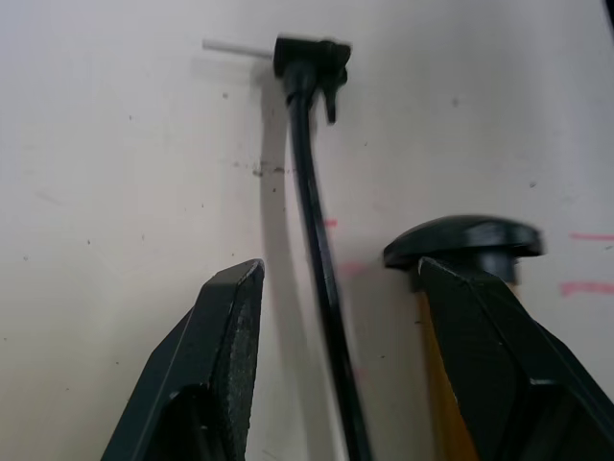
Does the gap between the lens and the end fitting at (309, 58) exceed 3 inches? Return a boolean.
True
Is it the case that pixel (411, 236) lies farther from the camera than pixel (157, 126)? Return a boolean.
False
Please report the distance between the lens and pixel (280, 326). In inches, please.
5.0 inches
Which is closer to the camera if you compare pixel (304, 177) and pixel (496, 266)?
Pixel (496, 266)
Guess how far pixel (383, 221) is from the lens. In inches, please.
5.6 inches
Please verify whether the lens is less than 4 inches from pixel (254, 116). Return a boolean.
False
What is the direct line distance between pixel (496, 266) and the end fitting at (309, 58), in inches?
3.9 inches
